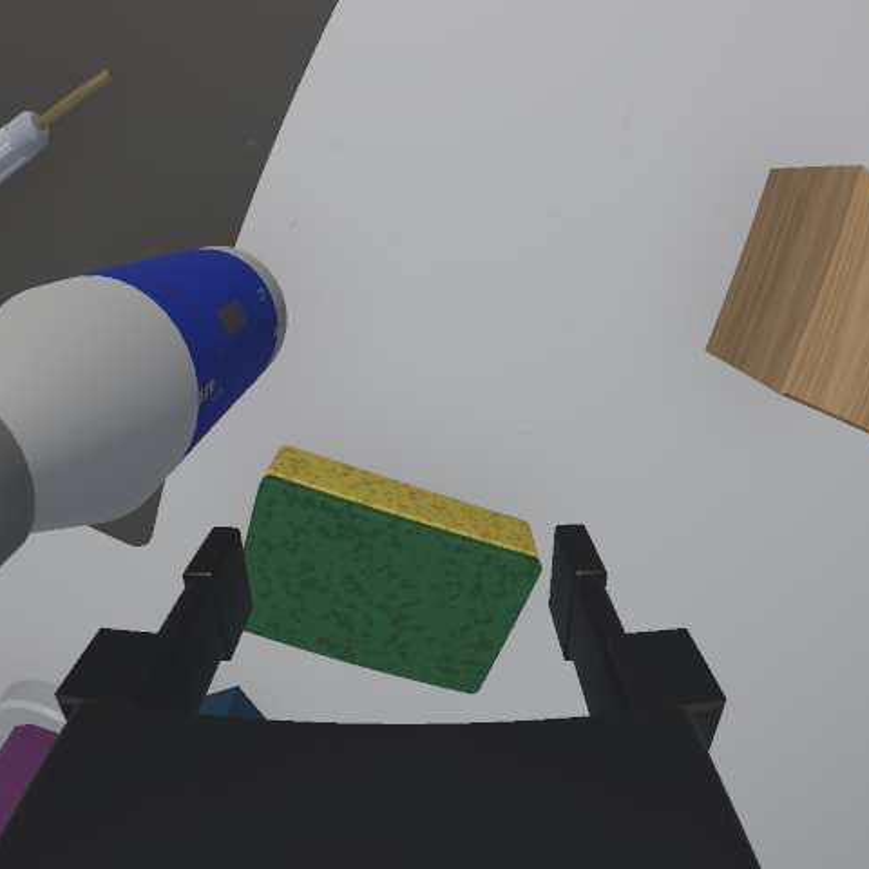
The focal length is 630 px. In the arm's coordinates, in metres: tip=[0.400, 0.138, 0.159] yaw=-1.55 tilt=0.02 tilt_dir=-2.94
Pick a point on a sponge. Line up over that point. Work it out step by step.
Sponge: at (384, 571)
Where the gripper would land: (405, 459)
Offset right in the picture ≈ -0.008 m
Offset up in the picture ≈ -0.028 m
Picture right, in the arm's axes = (cos(yaw), sin(yaw)) = (cos(-1.55), sin(-1.55)) = (0.021, -1.000)
Picture up, in the arm's axes = (-sin(yaw), cos(yaw)) = (1.000, 0.021)
Move = offset right × picture right + offset up × picture up = -0.008 × (0.021, -1.000) + (-0.028) × (1.000, 0.021) = (-0.028, 0.007) m
Target = tip + move = (0.400, 0.138) + (-0.028, 0.007) = (0.372, 0.145) m
Distance to move = √((-0.028)² + 0.007²) = 0.029 m
Lined up before the move (within 0.02 m)? 0.029 ≥ 0.02, so no
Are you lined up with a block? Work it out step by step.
Block: at (839, 294)
Where the gripper would land: (405, 459)
Offset right in the picture ≈ 0.130 m
Offset up in the picture ≈ 0.074 m
Picture right, in the arm's axes = (cos(yaw), sin(yaw)) = (cos(-1.55), sin(-1.55)) = (0.021, -1.000)
Picture up, in the arm's axes = (-sin(yaw), cos(yaw)) = (1.000, 0.021)
Move = offset right × picture right + offset up × picture up = 0.130 × (0.021, -1.000) + 0.074 × (1.000, 0.021) = (0.077, -0.128) m
Target = tip + move = (0.400, 0.138) + (0.077, -0.128) = (0.477, 0.010) m
Distance to move = √(0.077² + (-0.128)²) = 0.149 m
Lined up (within 0.02 m)? 0.149 ≥ 0.02, so no
